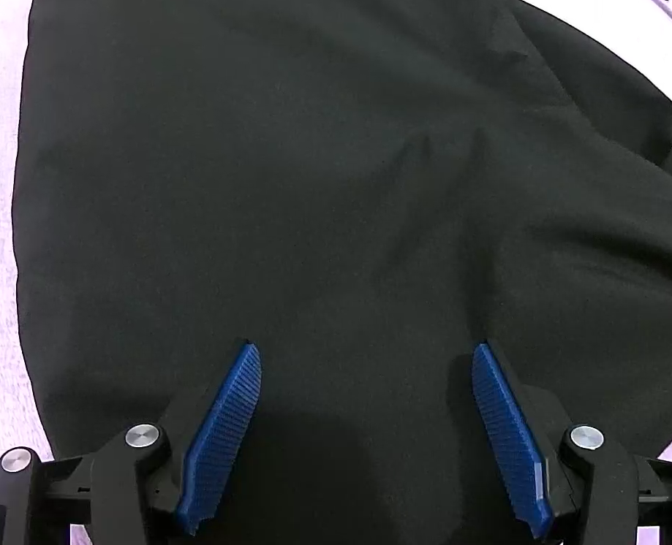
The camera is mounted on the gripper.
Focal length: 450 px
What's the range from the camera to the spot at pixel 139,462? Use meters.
0.066 meters.
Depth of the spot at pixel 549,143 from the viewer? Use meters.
About 0.172 meters from the camera.
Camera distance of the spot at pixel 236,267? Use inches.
Roughly 5.4 inches.
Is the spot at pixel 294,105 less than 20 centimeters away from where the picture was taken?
yes
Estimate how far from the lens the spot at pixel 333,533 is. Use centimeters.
10.3 centimeters, roughly.
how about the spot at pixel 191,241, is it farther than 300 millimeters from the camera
no
